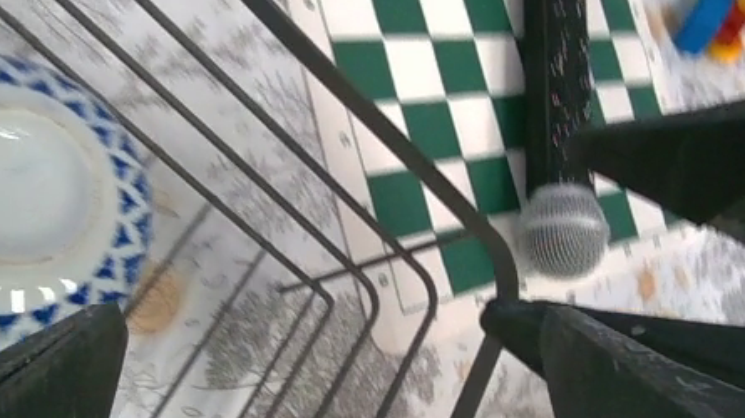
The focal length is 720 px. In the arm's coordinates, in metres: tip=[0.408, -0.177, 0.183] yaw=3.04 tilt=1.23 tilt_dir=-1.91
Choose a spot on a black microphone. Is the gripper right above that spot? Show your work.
Black microphone: pixel (561, 216)
Going straight down, the gripper lands at: (98, 378)
Error right in the picture ≈ 0.227 m
Error up in the picture ≈ 0.096 m
Picture right, in the arm's axes = (cos(yaw), sin(yaw)) = (cos(3.04), sin(3.04)) = (-0.995, 0.101)
Picture up, in the arm's axes = (-sin(yaw), cos(yaw)) = (-0.101, -0.995)
Move = error right * picture right + error up * picture up = 0.227 * (-0.995, 0.101) + 0.096 * (-0.101, -0.995) = (-0.236, -0.073) m
Goal = tip + move = (0.408, -0.177) + (-0.236, -0.073) = (0.172, -0.250) m
Distance to move = sqrt((-0.236)^2 + (-0.073)^2) = 0.247 m
Lined up (within 0.02 m)? 0.247 >= 0.02, so no
